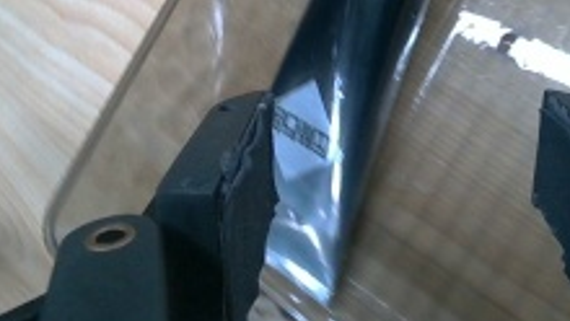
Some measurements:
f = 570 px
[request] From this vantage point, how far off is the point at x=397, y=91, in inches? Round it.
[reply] 8 inches
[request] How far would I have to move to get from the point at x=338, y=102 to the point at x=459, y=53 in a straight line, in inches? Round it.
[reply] 2 inches
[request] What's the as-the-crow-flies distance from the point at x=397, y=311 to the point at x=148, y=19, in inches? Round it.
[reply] 7 inches
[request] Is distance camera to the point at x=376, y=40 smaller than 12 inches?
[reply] yes
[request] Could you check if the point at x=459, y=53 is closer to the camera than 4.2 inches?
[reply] no
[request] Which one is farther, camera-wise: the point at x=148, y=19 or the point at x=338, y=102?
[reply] the point at x=148, y=19
